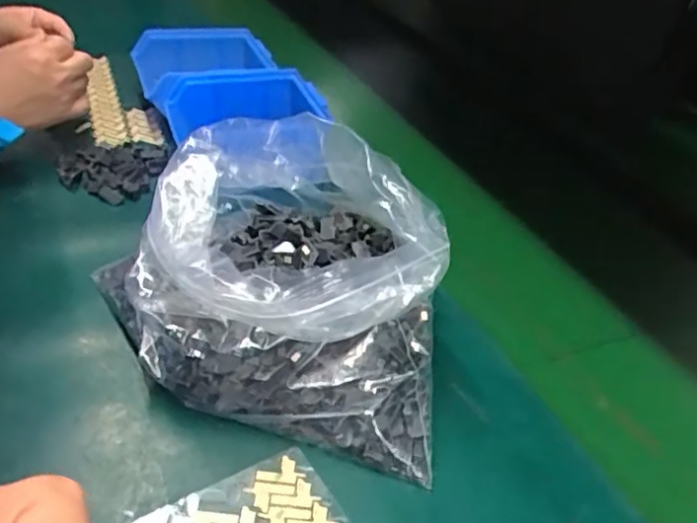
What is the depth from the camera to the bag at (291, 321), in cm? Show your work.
Edge pixels: (298, 114), (298, 441)
Real size parallel to the image plane ≈ 21.6 cm
Apparent size = 441 − 114 = 327 px
Focal length ≈ 640 px
Depth = focal length × real size / apparent size = 640 × 21.6 / 327 = 42.3 cm
